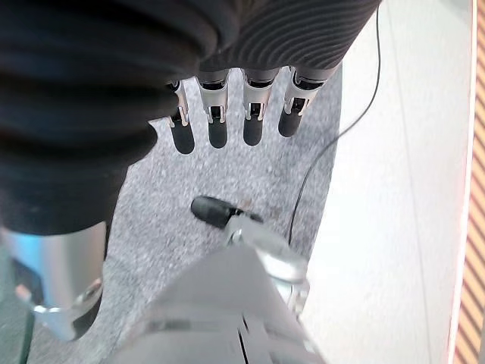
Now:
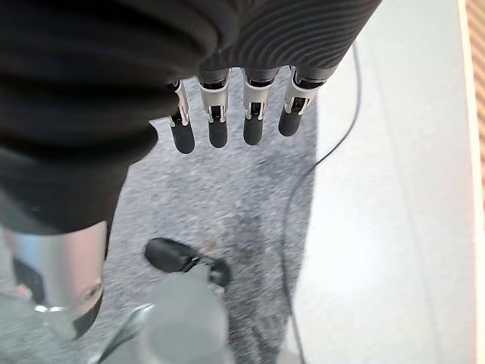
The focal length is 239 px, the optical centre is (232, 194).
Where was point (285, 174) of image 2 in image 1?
[311, 144]
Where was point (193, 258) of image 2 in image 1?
[236, 210]
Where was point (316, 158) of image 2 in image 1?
[339, 131]
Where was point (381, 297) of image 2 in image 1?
[384, 248]
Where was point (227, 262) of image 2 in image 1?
[260, 217]
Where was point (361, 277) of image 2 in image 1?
[369, 232]
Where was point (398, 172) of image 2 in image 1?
[406, 146]
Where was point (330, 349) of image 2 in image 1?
[341, 287]
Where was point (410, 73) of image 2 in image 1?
[423, 57]
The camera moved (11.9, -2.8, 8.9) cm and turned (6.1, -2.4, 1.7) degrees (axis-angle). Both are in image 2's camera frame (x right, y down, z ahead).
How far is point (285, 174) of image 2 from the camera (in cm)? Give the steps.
Match in image 1: (311, 144)
Lens distortion: small
Corrected for the turn = (311, 144) rotated by (-6.1, 2.4, -1.7) degrees = (320, 167)
Parallax in x = 320 - 285 = 35 px
Pixels from centre = 320 - 232 = 88 px
Depth = (focal length * move right - pixels from centre * move ahead) / parallax = (239 * 11.9 - 88 * 8.9) / 35 = (2844.1 - 783.2) / 35 = 2060.9 / 35 = 58.9 cm
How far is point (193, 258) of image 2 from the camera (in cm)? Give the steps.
Match in image 1: (236, 210)
Lens distortion: small
Corrected for the turn = (236, 210) rotated by (-6.1, 2.4, -1.7) degrees = (247, 236)
Parallax in x = 247 - 193 = 54 px
Pixels from centre = 247 - 232 = 15 px
Depth = (focal length * move right - pixels from centre * move ahead) / parallax = (239 * 11.9 - 15 * 8.9) / 54 = (2844.1 - 133.5) / 54 = 2710.6 / 54 = 50.2 cm
